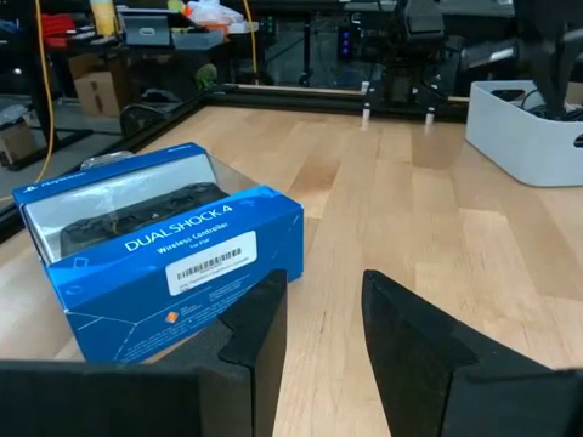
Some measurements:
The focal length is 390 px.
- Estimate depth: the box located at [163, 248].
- 25 cm.
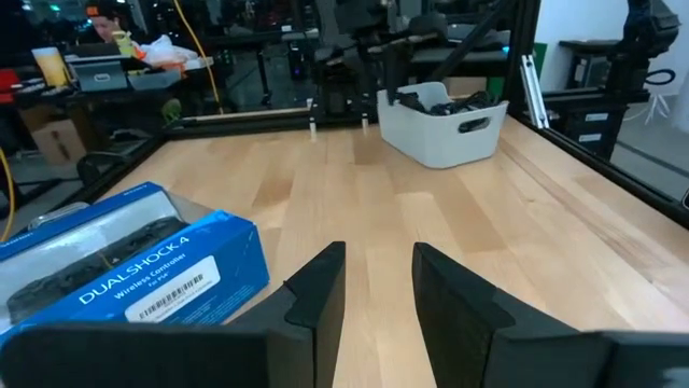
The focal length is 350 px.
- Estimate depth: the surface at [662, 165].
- 216 cm.
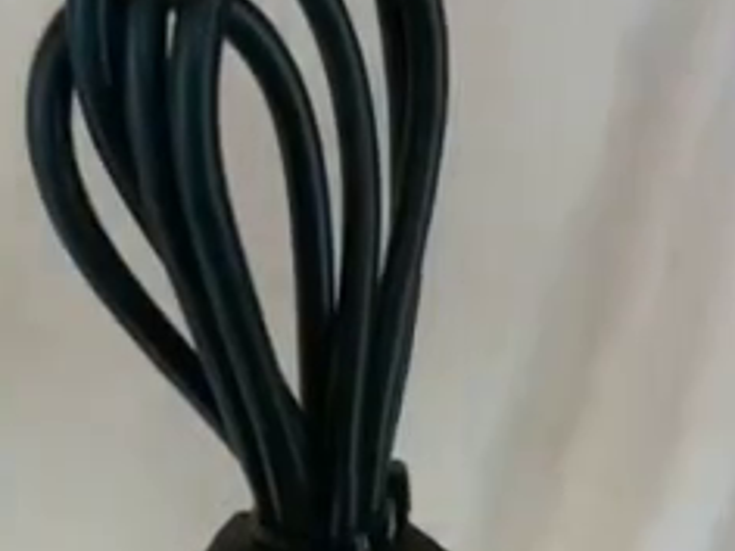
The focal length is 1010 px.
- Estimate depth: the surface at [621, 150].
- 16 cm.
